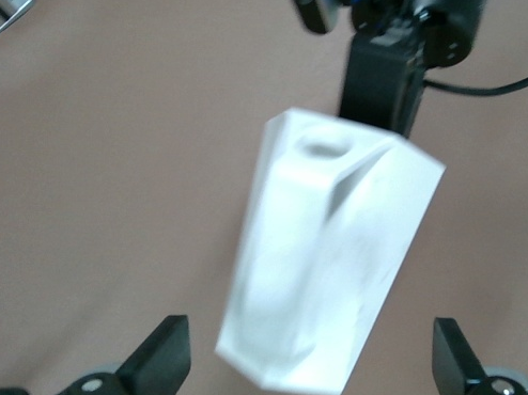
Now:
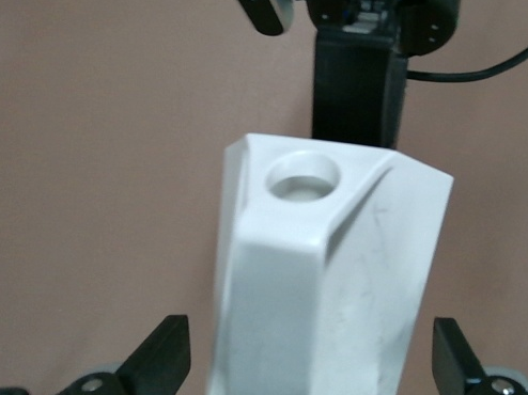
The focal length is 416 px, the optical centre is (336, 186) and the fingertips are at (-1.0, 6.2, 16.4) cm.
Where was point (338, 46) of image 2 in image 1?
[367, 52]
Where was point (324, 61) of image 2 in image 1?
[355, 62]
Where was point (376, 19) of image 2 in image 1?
[401, 34]
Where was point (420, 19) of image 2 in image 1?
[441, 38]
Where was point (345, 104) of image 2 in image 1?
[366, 99]
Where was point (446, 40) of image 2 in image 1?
[462, 58]
